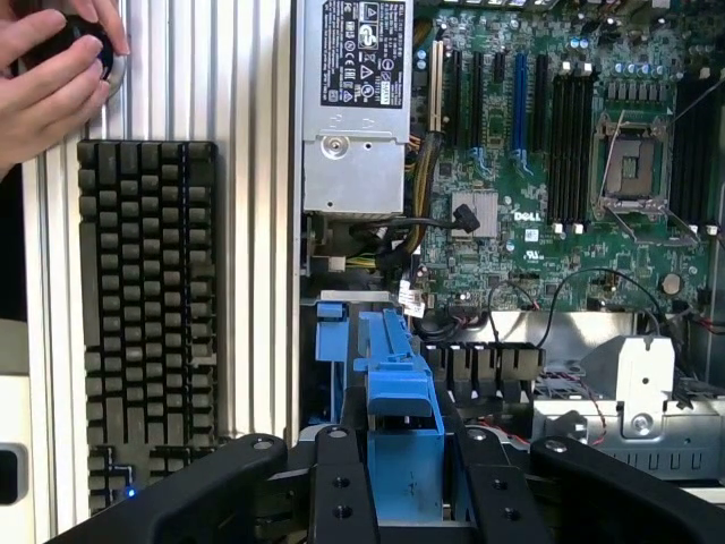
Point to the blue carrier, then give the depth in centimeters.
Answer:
(398, 387), 12.2 centimeters

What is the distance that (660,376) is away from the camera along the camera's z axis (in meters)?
0.369

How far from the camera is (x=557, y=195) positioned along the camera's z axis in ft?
1.427

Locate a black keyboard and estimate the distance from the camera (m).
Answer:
(147, 317), 0.417 m

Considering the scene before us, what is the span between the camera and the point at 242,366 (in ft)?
1.473

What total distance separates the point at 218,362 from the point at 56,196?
8.88 inches

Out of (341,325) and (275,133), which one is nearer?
(341,325)

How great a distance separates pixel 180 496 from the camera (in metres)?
0.082

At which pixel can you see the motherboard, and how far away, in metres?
(544, 171), 0.433 metres

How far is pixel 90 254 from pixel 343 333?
0.266 m

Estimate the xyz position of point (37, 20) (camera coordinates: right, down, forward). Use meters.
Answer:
(-0.255, -0.202, 0.348)

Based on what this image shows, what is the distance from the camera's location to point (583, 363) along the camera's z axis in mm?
416

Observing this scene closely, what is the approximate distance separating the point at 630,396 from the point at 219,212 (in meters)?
0.404

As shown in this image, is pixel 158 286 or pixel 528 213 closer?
pixel 158 286

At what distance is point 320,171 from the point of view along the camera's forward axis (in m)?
0.277

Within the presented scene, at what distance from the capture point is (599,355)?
393 millimetres

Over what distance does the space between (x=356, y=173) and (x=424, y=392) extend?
0.185 metres

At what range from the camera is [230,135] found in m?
0.435

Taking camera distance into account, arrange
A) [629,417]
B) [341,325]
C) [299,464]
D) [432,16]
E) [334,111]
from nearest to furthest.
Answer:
1. [299,464]
2. [334,111]
3. [341,325]
4. [629,417]
5. [432,16]

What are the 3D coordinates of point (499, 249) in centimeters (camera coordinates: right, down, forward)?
(13.4, -2.6, 43.7)
